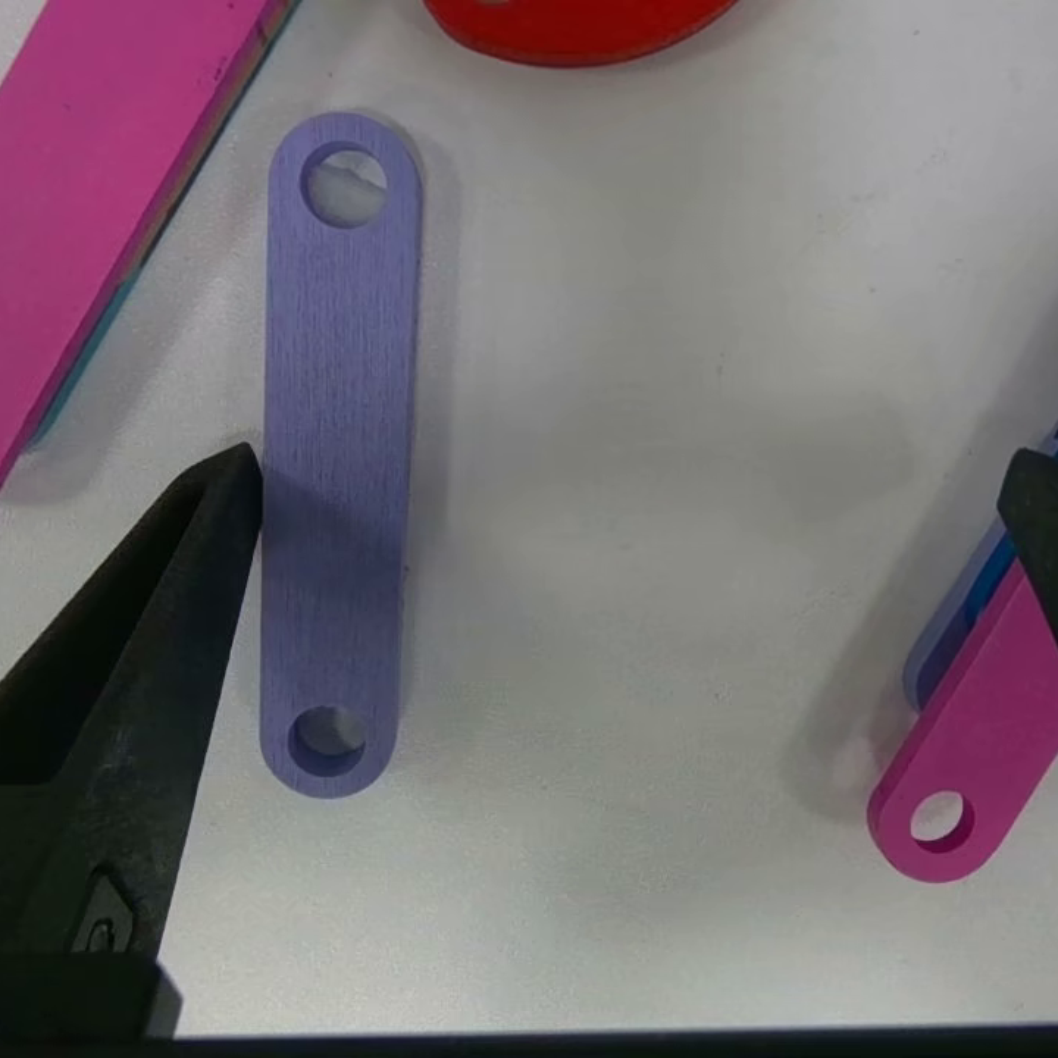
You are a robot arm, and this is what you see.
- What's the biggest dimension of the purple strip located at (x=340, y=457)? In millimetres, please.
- 88 mm.
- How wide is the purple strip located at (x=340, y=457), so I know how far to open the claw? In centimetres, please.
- 1.8 cm.
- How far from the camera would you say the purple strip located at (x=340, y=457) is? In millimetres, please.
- 120 mm.
